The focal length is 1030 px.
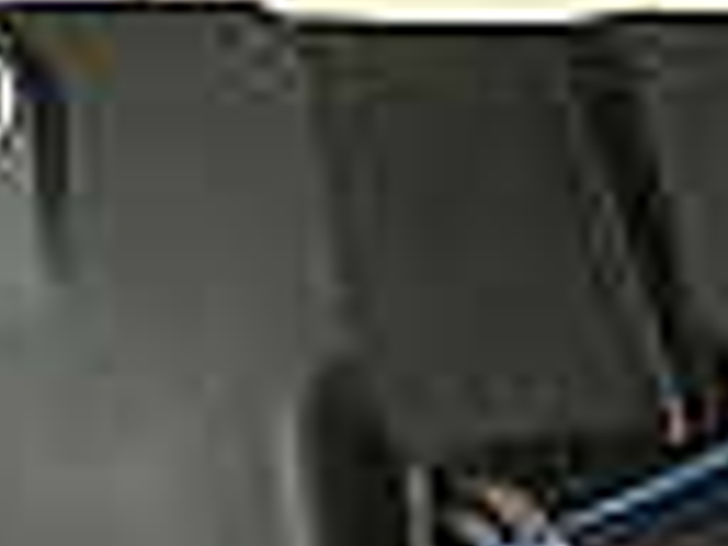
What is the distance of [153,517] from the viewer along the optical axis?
0.43 meters

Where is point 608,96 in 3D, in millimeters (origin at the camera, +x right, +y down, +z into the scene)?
(130, -97, 605)

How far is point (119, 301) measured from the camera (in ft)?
1.46

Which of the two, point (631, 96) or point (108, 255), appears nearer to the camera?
point (108, 255)

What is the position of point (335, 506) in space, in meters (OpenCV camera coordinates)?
(-0.013, 0.101, 0.454)

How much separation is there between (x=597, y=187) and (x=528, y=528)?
0.859 ft

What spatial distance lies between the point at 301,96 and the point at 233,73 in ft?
0.12

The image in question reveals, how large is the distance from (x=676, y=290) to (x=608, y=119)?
102 mm

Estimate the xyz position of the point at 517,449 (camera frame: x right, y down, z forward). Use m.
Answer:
(0.074, 0.088, 0.540)

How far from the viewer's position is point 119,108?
465 mm

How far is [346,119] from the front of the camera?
1.827ft

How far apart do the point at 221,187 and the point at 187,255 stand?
0.122ft

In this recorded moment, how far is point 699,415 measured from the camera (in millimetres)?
566

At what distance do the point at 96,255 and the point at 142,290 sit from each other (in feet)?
0.08

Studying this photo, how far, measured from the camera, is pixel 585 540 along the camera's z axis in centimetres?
39.6

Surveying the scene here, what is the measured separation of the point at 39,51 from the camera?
453mm

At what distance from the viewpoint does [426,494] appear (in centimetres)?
42.1

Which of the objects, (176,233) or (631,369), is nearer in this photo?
(176,233)

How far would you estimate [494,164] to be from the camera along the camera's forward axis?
0.59 metres

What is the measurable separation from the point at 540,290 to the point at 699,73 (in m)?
0.15

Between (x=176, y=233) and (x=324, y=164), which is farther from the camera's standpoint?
(x=324, y=164)
